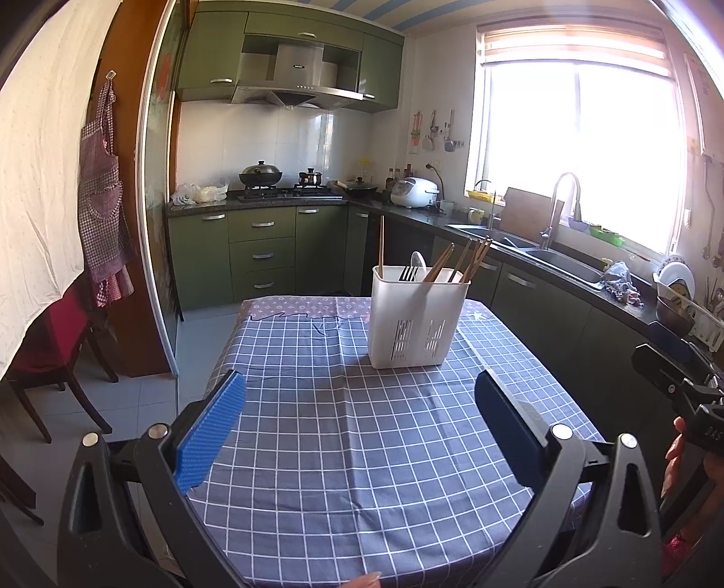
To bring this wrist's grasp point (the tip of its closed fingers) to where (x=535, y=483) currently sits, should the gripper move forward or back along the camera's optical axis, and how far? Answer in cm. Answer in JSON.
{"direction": "back", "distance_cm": 7.6}

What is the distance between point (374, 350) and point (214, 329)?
1610 millimetres

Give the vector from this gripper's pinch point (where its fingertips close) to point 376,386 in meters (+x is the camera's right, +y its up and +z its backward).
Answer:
(0.025, -0.103, -0.277)

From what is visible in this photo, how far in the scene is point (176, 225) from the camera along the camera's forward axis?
1423 mm

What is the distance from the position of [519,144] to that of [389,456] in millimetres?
1834

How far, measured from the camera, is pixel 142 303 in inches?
40.15

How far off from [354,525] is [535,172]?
71.24 inches

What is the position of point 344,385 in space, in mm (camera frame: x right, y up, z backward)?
(-23, -134, -407)

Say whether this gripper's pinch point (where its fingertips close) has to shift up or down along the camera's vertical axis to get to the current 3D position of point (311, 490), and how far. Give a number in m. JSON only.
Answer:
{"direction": "down", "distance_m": 0.174}

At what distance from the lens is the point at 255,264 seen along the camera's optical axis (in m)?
1.83

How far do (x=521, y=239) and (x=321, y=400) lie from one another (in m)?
1.37

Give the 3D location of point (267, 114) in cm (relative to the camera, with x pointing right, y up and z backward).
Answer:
(-75.7, 149.7, -184.0)

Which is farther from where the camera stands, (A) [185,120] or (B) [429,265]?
(A) [185,120]

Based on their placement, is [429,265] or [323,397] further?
[429,265]

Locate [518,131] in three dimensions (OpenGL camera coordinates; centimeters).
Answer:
(100.5, 104.8, -132.6)

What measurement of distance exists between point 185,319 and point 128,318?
70.2cm

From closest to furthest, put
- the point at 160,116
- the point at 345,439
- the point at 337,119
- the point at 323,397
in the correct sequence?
1. the point at 345,439
2. the point at 323,397
3. the point at 160,116
4. the point at 337,119

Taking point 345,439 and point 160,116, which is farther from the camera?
point 160,116

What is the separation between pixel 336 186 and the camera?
2.18 meters

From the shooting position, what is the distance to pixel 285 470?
10.33 inches

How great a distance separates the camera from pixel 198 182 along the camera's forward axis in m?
1.79

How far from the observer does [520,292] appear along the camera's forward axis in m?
0.93

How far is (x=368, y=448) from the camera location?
30.4cm

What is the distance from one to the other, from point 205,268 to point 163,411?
3.221 feet

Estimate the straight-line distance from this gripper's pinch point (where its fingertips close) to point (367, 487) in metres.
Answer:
0.21

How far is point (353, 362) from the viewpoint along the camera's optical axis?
45.9 cm

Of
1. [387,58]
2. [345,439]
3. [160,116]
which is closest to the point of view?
[345,439]
